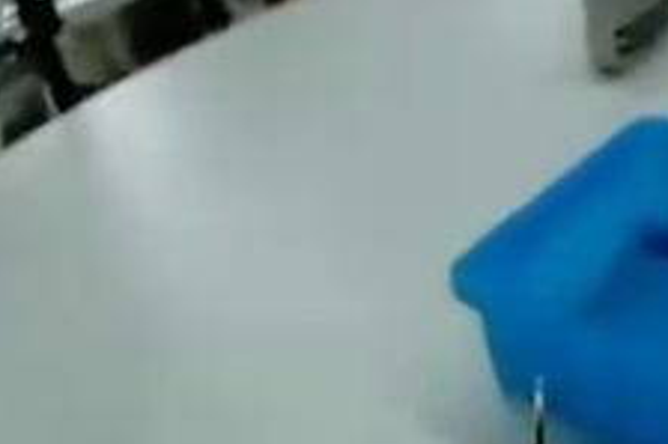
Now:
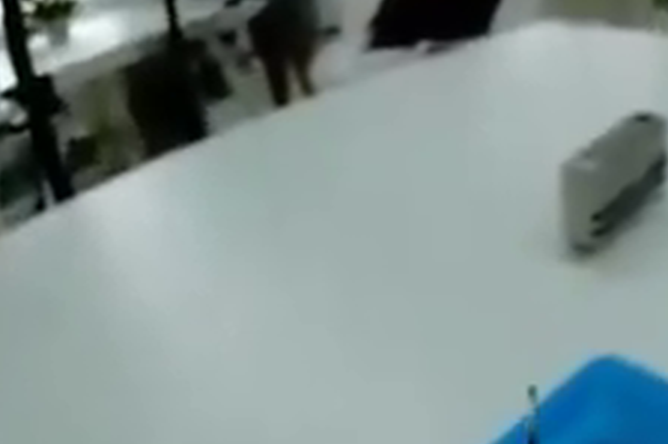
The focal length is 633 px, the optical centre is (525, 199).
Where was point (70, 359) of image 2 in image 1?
[79, 229]
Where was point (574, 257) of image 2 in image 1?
[598, 79]
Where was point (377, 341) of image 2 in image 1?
[399, 162]
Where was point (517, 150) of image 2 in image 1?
[529, 4]
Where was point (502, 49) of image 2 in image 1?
out of view
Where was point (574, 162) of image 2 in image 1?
out of view
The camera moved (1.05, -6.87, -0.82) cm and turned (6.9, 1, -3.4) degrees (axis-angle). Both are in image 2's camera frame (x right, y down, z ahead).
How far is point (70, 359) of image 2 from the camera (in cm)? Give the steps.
Same point in image 1: (79, 229)
Lens distortion: too large to triangulate
Depth ≈ 35.2 cm
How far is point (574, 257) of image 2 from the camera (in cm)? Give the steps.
Same point in image 1: (598, 79)
Lens distortion: small
With the camera's turn undone = (598, 79) rotated by (-6.9, -1, 3.4) degrees = (590, 161)
Parallax in y = 161 − 257 = -96 px
Pixels from centre = 161 − 199 = -38 px
Depth = (focal length × move down − pixels from centre × move ahead) ÷ parallax = (633 × (-6.87) − (-38) × (-0.82)) ÷ (-96) = (-4348.71 − 31.16) ÷ (-96) = -4379.87 ÷ (-96) = 45.6 cm
